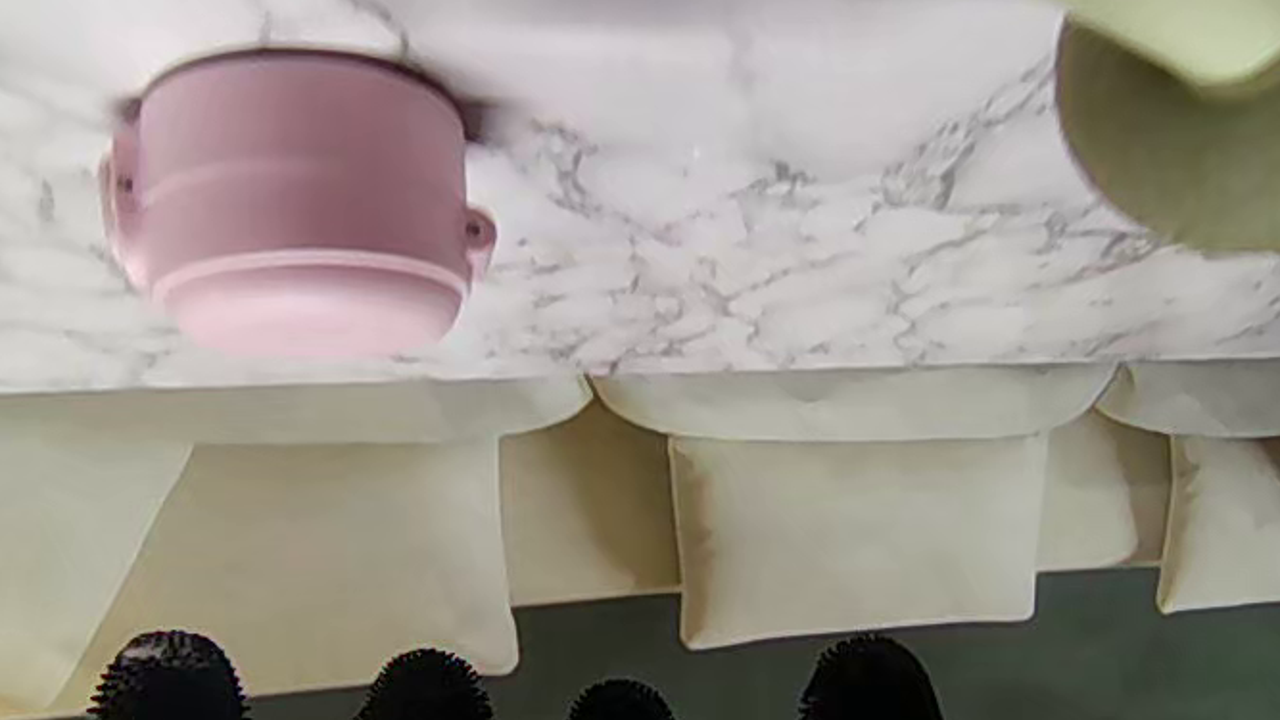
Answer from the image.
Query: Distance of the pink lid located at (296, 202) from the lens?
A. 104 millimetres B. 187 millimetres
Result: B
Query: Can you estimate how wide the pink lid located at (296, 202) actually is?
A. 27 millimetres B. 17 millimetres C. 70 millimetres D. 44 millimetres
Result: C
